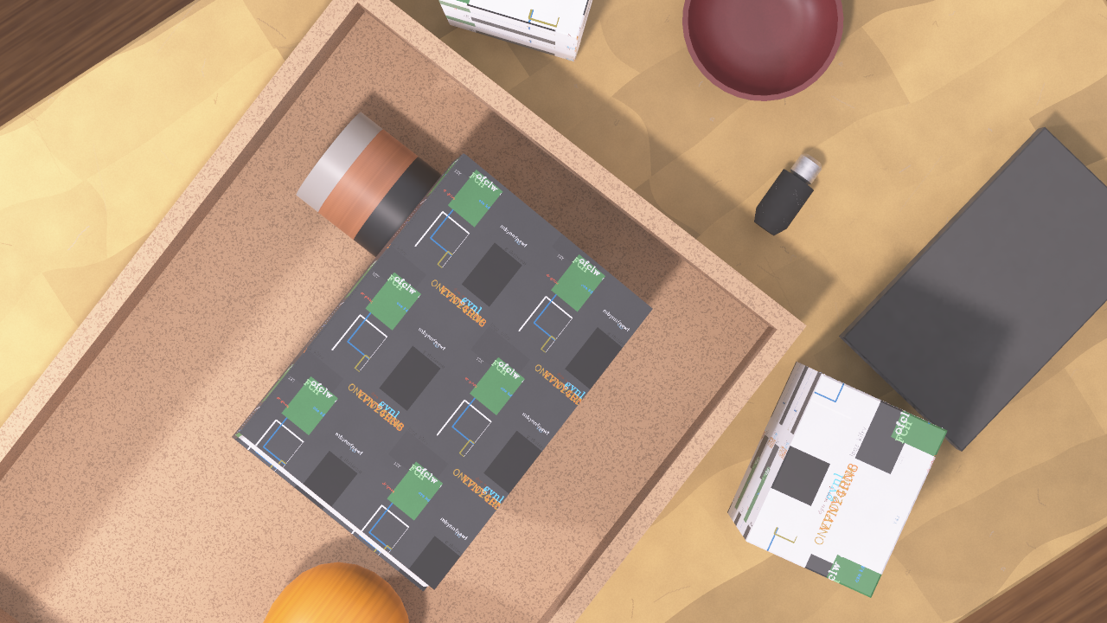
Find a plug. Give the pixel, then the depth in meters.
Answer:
(787, 195), 1.856 meters

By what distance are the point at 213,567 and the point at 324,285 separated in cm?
16.5

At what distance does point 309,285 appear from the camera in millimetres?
1874

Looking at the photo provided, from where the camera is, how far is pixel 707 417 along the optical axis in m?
1.81

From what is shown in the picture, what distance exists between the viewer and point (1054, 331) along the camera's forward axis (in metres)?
1.85

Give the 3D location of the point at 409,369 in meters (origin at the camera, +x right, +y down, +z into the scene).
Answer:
(-0.074, 0.030, 1.764)

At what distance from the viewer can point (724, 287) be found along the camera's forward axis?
5.913 ft

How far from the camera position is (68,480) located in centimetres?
187.6

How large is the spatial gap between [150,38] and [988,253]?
1.535ft

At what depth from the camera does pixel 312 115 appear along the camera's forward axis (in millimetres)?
1872

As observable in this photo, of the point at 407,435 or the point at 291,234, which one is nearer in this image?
the point at 407,435

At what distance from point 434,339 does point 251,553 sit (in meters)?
0.19

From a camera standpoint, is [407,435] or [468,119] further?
[468,119]

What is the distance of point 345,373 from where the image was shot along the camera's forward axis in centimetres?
175.6

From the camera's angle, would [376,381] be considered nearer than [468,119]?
Yes

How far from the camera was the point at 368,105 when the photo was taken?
1872mm

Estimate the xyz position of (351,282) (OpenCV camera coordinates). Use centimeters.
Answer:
(-11.0, -1.6, 187.4)

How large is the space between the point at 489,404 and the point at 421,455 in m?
0.04
